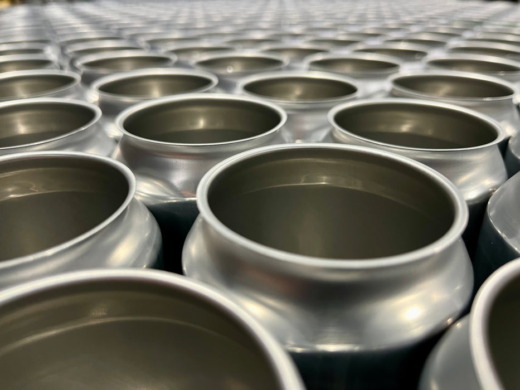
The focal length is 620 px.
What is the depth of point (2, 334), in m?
0.092
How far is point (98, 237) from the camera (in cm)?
10.3
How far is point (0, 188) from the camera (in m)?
0.126
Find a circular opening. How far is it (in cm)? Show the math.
Pixel: (331, 203)
Edge pixels: (207, 193), (453, 213)
Size in pixels = sqrt((453 - 207)^2 + (213 - 193)^2) = 247 px
Real size ≈ 5.1 cm
Depth = focal length * real size / size in pixels = 620 * 5.1 / 247 = 12.8 cm
